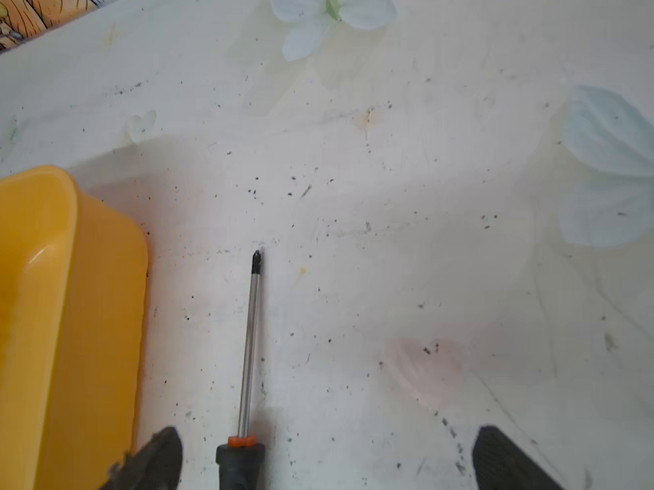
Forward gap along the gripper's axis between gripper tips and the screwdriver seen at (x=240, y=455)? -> Along the gripper's pointing direction, the screwdriver seen at (x=240, y=455) lies ahead of the fingertips by 47 mm.
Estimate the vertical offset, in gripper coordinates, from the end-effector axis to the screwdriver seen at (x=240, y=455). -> For the arm to point straight at the screwdriver seen at (x=240, y=455), its up/down shift in the gripper frame is 80 mm down.
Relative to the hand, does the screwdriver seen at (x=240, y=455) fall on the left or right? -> Measured against the claw, the screwdriver seen at (x=240, y=455) lies left.
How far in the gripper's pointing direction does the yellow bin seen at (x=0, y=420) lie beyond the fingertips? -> The axial distance from the jaws to the yellow bin seen at (x=0, y=420) is 104 mm.
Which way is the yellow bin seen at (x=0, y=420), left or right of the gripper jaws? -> To bring the tool in line with the yellow bin seen at (x=0, y=420), nudge it left.
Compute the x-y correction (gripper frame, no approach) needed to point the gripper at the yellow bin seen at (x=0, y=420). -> The in-plane displacement from the gripper axis to the yellow bin seen at (x=0, y=420) amounts to 251 mm left and 133 mm down.
